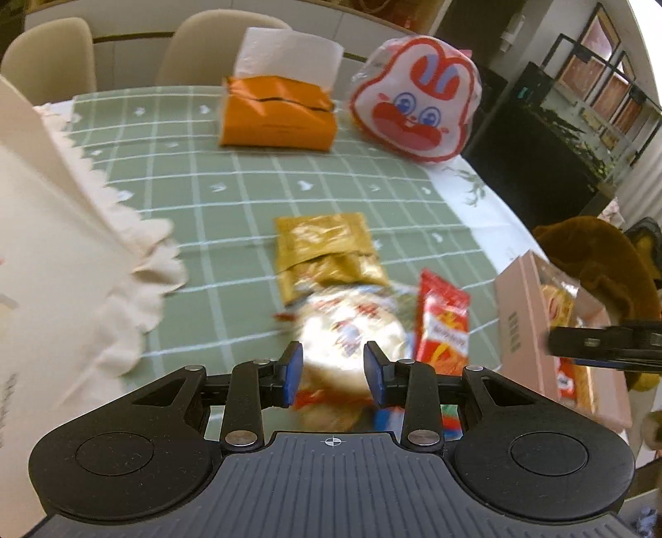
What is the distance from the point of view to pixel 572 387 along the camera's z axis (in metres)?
0.293

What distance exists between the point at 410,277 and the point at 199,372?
26.1cm

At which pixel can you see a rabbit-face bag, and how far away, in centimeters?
[413, 98], 41.6 centimeters

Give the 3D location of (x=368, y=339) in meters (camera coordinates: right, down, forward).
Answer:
(0.024, 0.044, 0.204)

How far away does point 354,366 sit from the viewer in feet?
0.622

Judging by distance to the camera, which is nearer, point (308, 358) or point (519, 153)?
point (308, 358)

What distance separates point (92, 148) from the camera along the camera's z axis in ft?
0.912

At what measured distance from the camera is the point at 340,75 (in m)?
1.112

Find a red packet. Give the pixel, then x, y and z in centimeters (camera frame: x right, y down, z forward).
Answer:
(443, 326), at (9.8, 4.6, 25.8)

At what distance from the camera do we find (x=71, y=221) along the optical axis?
0.480 feet

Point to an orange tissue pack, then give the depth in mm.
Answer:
(276, 116), 341 mm

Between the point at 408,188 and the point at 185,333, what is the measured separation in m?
0.356

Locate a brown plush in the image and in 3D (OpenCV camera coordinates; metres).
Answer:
(595, 257), at (0.695, -0.044, 0.594)

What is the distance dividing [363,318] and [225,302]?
10.6 cm

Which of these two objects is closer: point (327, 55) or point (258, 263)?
point (258, 263)

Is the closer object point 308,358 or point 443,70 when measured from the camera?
point 308,358

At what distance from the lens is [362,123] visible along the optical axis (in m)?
0.460

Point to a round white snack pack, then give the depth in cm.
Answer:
[352,335], 20.3 cm

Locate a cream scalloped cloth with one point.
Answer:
(83, 257)

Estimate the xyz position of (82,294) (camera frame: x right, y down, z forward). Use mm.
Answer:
(-163, 13, 155)

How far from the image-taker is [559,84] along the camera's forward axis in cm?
150.2

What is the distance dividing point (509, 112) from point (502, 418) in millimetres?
2440

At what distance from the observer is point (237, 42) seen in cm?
67.1
